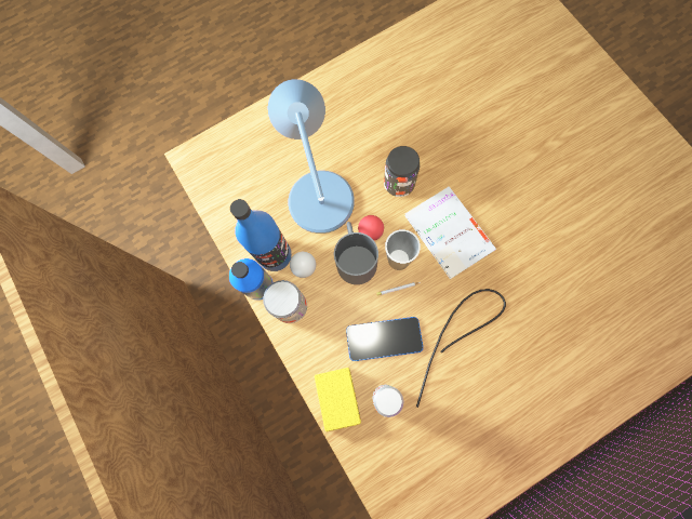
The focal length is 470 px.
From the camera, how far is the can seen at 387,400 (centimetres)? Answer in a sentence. The distance between the camera and the can seen at 387,400 comes out to 82.4 centimetres.
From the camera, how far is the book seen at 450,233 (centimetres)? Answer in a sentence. The distance between the camera and the book seen at 450,233 comes out to 102.0 centimetres.
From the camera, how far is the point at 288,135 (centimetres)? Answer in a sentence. The distance between the camera and the point at 288,135 comes out to 95.2 centimetres.
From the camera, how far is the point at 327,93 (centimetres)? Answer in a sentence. The distance between the camera and the point at 327,93 comes out to 112.8 centimetres.
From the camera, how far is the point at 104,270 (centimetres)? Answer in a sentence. The distance between the camera and the point at 104,270 comes out to 118.3 centimetres.
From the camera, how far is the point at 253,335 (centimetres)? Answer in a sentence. The distance between the camera and the point at 253,335 comes out to 181.9 centimetres.
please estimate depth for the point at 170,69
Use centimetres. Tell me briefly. The camera depth at the point at 170,69 is 212.4 centimetres.
